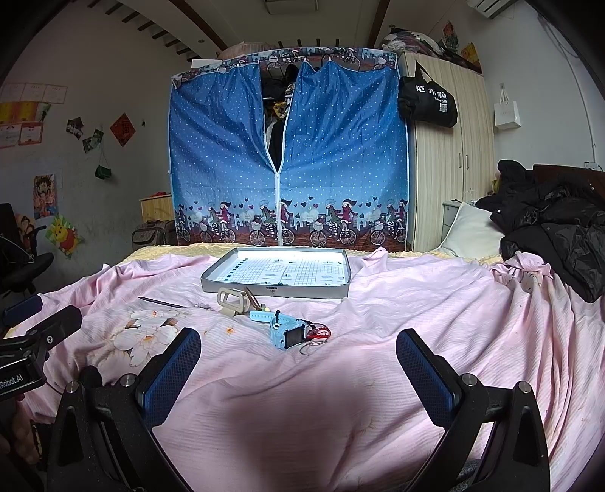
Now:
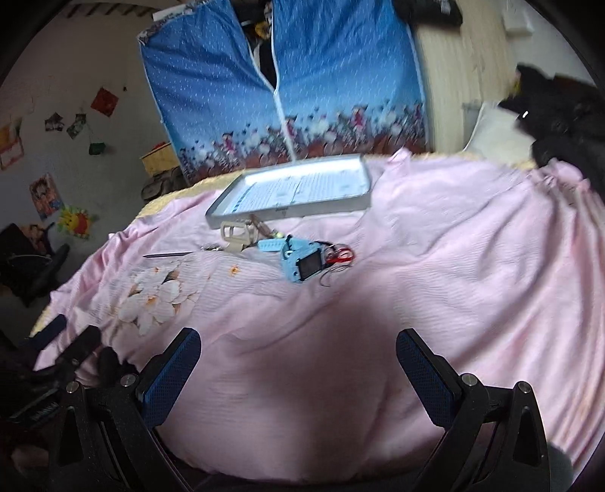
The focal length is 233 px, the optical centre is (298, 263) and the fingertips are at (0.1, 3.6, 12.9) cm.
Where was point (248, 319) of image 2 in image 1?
[240, 371]
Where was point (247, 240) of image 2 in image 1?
[240, 308]
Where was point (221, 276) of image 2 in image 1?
[218, 333]
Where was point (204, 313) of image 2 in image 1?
[202, 360]
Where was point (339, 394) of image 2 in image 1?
[313, 434]
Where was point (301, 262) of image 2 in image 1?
[288, 333]
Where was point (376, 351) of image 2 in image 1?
[344, 404]
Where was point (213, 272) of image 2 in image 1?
[211, 328]
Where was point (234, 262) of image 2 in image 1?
[230, 324]
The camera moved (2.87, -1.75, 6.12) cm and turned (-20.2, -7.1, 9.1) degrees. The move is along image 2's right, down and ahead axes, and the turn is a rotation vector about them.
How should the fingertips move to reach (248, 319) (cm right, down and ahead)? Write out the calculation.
Same point in image 1: (240, 371)
Lens distortion: too large to triangulate
Estimated depth ≈ 23.9 cm
Right of the camera ≈ -5.3 cm
Down from the camera ≈ 6.0 cm
From the fingertips = (right, down, depth) − fingertips = (-5.3, 6.0, 23.9) − (0.1, 3.6, 12.9) = (-5.4, 2.4, 11.0) cm
Would the fingertips close on that exact spot? no
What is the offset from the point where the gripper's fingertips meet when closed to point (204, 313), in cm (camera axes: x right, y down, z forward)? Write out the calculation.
Same point in image 1: (202, 360)
Lens distortion: too large to triangulate
Estimated depth ≈ 24.2 cm
Right of the camera ≈ -10.5 cm
Down from the camera ≈ 5.6 cm
From the fingertips = (right, down, depth) − fingertips = (-10.5, 5.6, 24.2) − (0.1, 3.6, 12.9) = (-10.6, 2.0, 11.3) cm
Would the fingertips close on that exact spot? no
